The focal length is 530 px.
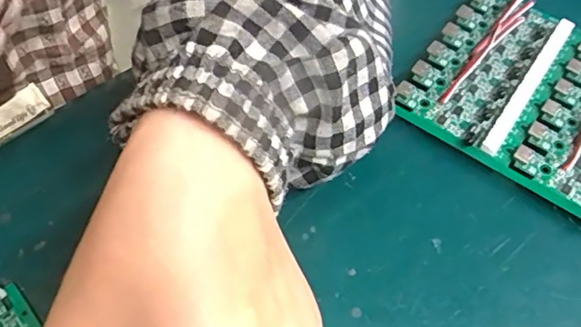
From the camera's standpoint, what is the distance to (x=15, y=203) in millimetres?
246

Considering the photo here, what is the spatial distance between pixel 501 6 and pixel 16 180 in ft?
0.862

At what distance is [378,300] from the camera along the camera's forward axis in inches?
8.69

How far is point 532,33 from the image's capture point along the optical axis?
0.276 meters

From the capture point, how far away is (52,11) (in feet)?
0.858

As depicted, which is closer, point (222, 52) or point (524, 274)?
point (222, 52)

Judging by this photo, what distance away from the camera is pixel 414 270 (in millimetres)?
227

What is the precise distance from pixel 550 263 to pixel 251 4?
165 mm

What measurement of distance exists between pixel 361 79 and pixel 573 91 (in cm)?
12.6

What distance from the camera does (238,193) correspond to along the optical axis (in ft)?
0.550

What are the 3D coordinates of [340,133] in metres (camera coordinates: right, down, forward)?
(0.020, -0.012, 0.206)

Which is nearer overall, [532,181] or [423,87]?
[532,181]

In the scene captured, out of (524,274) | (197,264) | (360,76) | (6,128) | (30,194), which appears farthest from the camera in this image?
(6,128)

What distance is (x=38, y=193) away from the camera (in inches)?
9.84

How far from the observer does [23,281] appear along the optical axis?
8.96 inches

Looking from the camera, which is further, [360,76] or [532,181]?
[532,181]

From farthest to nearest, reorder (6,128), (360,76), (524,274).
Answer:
1. (6,128)
2. (524,274)
3. (360,76)

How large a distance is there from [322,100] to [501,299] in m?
0.113

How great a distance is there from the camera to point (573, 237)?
0.231 metres

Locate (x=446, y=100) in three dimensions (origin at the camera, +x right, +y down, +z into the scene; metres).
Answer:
(0.077, -0.031, 0.257)

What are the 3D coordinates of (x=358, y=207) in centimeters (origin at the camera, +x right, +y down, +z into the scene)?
(3.1, 2.0, 24.1)

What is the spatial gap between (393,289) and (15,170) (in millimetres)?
184

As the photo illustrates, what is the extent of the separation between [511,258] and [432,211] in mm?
39
